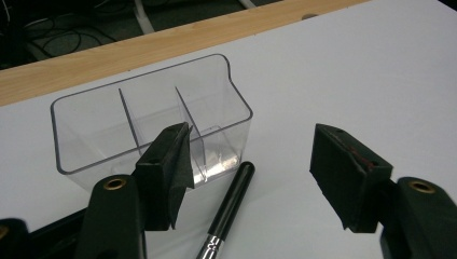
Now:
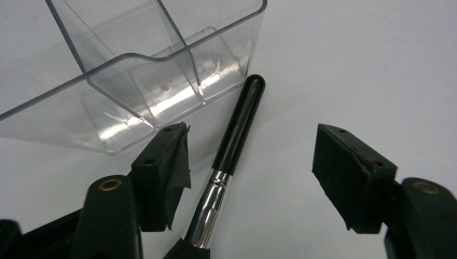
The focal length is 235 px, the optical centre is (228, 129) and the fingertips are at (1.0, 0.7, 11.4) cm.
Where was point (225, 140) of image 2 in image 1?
[221, 210]
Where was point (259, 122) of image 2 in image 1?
[248, 200]
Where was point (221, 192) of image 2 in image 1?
[214, 255]
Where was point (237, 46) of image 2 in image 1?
[235, 140]
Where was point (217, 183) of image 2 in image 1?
[211, 246]
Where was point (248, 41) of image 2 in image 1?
[242, 138]
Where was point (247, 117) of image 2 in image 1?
[239, 192]
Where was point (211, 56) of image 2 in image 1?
[215, 147]
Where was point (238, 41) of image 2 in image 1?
[235, 137]
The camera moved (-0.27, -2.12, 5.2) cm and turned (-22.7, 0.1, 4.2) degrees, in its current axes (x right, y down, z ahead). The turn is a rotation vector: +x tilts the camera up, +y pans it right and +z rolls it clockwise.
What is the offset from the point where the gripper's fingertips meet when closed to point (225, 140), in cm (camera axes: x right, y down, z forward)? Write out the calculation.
Match in image 1: (221, 210)
Lens distortion: small
Without the rotation = (221, 210) rotated by (22.7, -0.1, -4.2) degrees = (223, 114)
Shift in y = 114 - 140 = -26 px
Pixels from centre = 114 - 129 = -15 px
Depth = (focal length × move down - pixels from centre × move ahead) / shift = (235 × (-2.12) - (-15) × 5.2) / (-26) = (-498.2 - (-78)) / (-26) = -420.2 / (-26) = 16.2 cm
Right of the camera = (x - centre x) × depth / focal length = (225 - 228) × 16.2 / 235 = -0.2 cm
Down from the camera = (y - centre y) × depth / focal length = (140 - 129) × 16.2 / 235 = 0.8 cm
From the fingertips = (right, down, depth) - fingertips = (-0.2, 0.8, 16.2) - (1.0, 0.7, 11.4) = (-1.2, 0.1, 4.8) cm
Between the fingers? no
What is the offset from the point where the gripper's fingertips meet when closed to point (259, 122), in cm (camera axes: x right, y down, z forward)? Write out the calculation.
Match in image 1: (248, 200)
Lens distortion: small
Without the rotation = (248, 200) rotated by (22.7, -0.1, -4.2) degrees = (248, 103)
Shift in y = 103 - 122 = -19 px
Pixels from centre = 103 - 129 = -26 px
Depth = (focal length × move down - pixels from centre × move ahead) / shift = (235 × (-2.12) - (-26) × 5.2) / (-19) = (-498.2 - (-135.2)) / (-19) = -363 / (-19) = 19.1 cm
Right of the camera = (x - centre x) × depth / focal length = (259 - 228) × 19.1 / 235 = 2.5 cm
Down from the camera = (y - centre y) × depth / focal length = (122 - 129) × 19.1 / 235 = -0.6 cm
From the fingertips = (right, down, depth) - fingertips = (2.5, -0.6, 19.1) - (1.0, 0.7, 11.4) = (1.5, -1.3, 7.7) cm
Between the fingers? no
